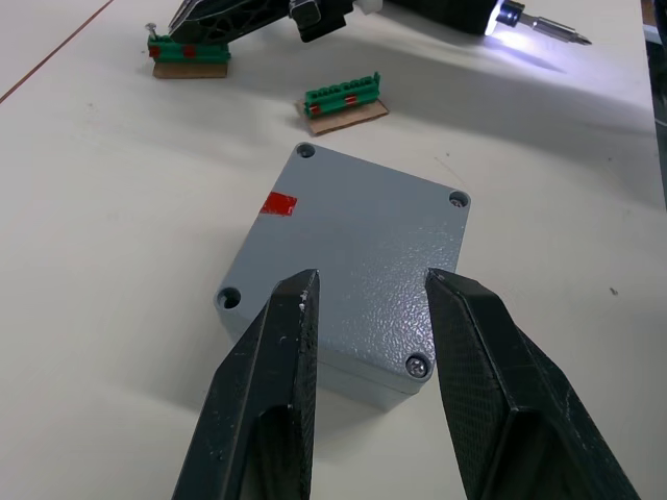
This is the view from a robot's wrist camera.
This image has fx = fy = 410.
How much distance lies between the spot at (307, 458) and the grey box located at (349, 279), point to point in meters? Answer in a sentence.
Taking depth into account, the spot at (307, 458) and the grey box located at (349, 279) are 0.071 meters apart.

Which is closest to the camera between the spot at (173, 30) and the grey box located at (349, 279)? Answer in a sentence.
The nearer to the camera, of the spot at (173, 30) and the grey box located at (349, 279), is the grey box located at (349, 279).

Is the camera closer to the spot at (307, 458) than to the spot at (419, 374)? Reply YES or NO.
YES

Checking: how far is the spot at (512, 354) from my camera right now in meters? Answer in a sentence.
The spot at (512, 354) lies at roughly 0.065 meters from the camera.

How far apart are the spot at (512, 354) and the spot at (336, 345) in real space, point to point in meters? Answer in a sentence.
The real-world distance between the spot at (512, 354) and the spot at (336, 345) is approximately 0.062 meters.

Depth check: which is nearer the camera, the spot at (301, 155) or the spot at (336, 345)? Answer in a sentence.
Between the spot at (336, 345) and the spot at (301, 155), the nearer to the camera turns out to be the spot at (336, 345).

